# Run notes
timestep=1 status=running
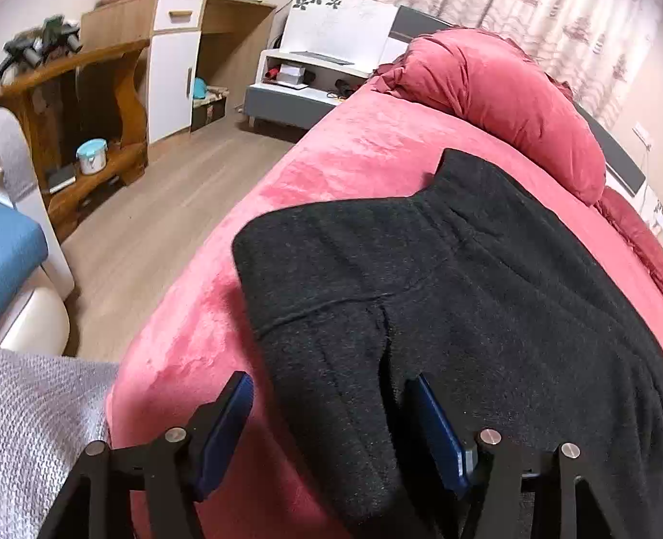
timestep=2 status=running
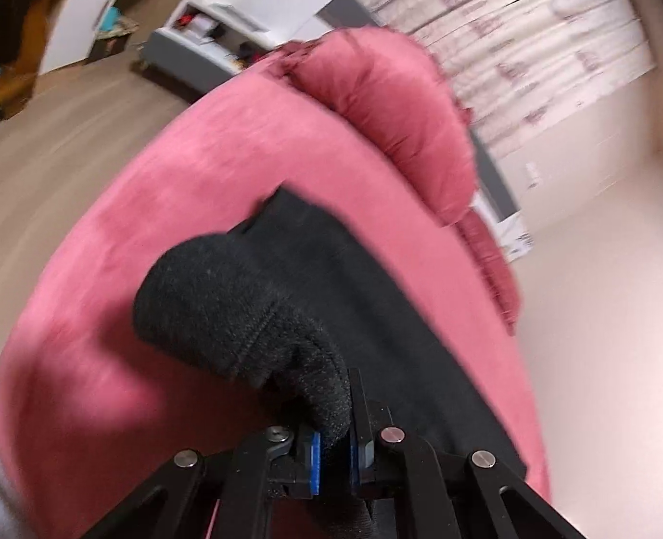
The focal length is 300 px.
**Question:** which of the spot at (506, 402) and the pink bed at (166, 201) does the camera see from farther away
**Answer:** spot at (506, 402)

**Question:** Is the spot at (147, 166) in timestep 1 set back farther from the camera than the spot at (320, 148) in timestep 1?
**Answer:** yep

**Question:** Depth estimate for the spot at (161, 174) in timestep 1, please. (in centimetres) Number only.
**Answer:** 103.6

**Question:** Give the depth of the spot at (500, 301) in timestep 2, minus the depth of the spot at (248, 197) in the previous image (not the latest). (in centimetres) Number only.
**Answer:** 105.8

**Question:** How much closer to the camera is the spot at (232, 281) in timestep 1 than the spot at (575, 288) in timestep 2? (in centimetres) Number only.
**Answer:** 162.3

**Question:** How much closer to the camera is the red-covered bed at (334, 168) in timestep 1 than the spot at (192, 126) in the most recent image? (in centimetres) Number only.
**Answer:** 4.5

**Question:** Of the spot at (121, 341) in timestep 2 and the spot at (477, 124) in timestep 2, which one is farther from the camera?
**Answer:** spot at (477, 124) in timestep 2

